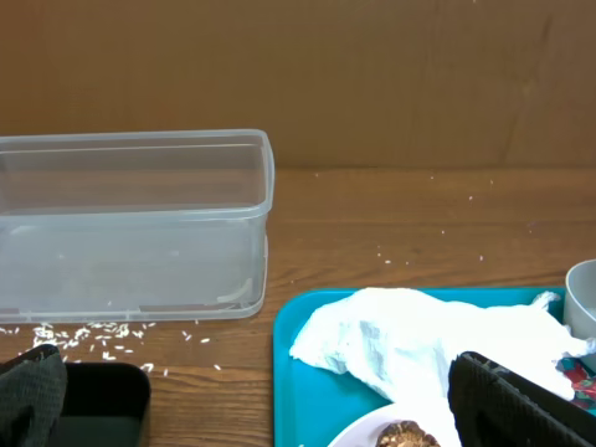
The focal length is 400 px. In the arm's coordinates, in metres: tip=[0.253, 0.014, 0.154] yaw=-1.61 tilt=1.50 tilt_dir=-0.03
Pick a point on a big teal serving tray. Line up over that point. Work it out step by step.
Big teal serving tray: pixel (323, 399)
Where the gripper would land: below the picture
Gap right in the picture ≈ 0.041 m
Gap up in the picture ≈ 0.109 m
Picture right, in the arm's axes = (cos(yaw), sin(yaw)) = (cos(-1.61), sin(-1.61)) = (-0.039, -0.999)
Picture up, in the arm's axes = (-sin(yaw), cos(yaw)) = (0.999, -0.039)
Move = gap right × picture right + gap up × picture up = 0.041 × (-0.039, -0.999) + 0.109 × (0.999, -0.039) = (0.107, -0.045) m
Target = tip + move = (0.253, 0.014) + (0.107, -0.045) = (0.360, -0.031) m
Distance to move = √(0.107² + (-0.045)²) = 0.116 m
Lined up before moving (within 0.02 m)? 0.116 ≥ 0.02, so no
